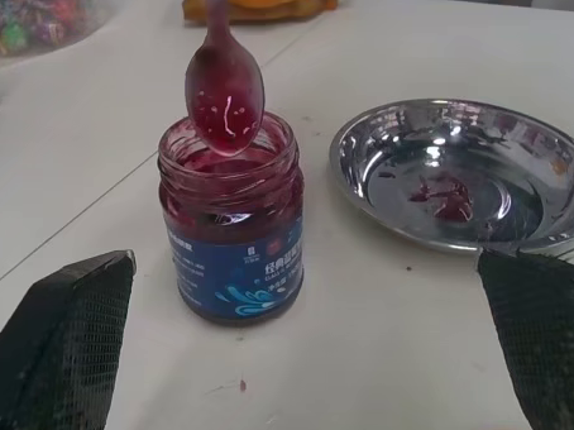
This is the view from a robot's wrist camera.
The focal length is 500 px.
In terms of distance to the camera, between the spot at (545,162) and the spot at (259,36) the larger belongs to the spot at (259,36).
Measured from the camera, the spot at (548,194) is 10.7 inches away.
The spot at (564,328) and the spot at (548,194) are 8.7 inches apart.
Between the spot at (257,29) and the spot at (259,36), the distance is 0.6 inches.
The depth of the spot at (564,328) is 3.0 inches.
